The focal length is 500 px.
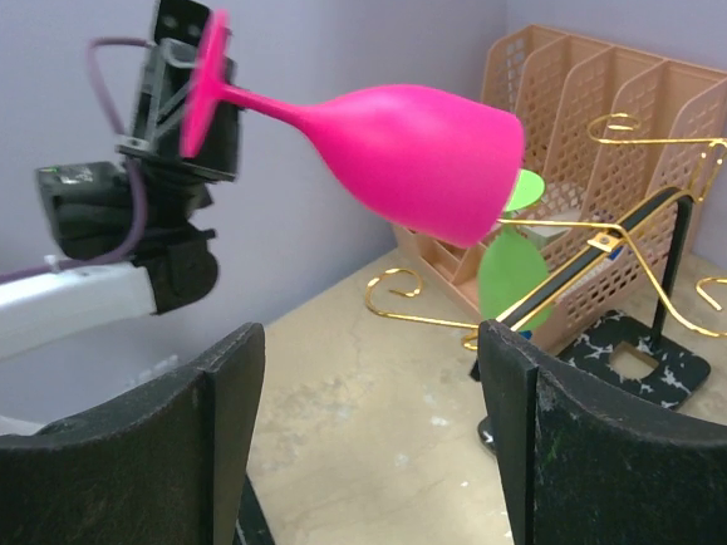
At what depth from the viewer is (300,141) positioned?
741 millimetres

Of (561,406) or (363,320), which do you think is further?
(363,320)

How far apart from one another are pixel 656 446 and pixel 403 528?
0.575 metres

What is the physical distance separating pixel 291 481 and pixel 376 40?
24.59 inches

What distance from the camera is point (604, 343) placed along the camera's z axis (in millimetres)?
629

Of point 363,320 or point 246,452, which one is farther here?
point 363,320

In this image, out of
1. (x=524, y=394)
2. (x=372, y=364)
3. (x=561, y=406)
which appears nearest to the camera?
(x=561, y=406)

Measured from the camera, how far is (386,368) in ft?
2.363

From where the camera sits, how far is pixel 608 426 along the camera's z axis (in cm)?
7.0

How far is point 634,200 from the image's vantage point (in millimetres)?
715

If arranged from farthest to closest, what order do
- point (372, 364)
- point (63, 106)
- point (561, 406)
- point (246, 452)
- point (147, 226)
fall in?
point (372, 364), point (63, 106), point (147, 226), point (246, 452), point (561, 406)

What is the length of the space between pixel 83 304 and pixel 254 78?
399mm

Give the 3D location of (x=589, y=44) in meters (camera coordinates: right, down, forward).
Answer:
(0.316, -0.319, 0.679)

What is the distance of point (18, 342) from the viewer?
38.1 cm

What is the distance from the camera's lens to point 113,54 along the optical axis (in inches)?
22.79

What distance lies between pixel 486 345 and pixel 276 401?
0.641 meters

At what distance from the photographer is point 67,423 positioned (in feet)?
0.255

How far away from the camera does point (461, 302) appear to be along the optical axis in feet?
2.415

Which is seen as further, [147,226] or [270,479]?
[270,479]

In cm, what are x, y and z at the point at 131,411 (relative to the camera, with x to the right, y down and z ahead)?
(-3.9, 2.3, 8.2)

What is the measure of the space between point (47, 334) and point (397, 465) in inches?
16.35

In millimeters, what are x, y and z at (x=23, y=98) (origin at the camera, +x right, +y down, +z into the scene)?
(-385, -197, 561)

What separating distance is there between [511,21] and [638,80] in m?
0.293
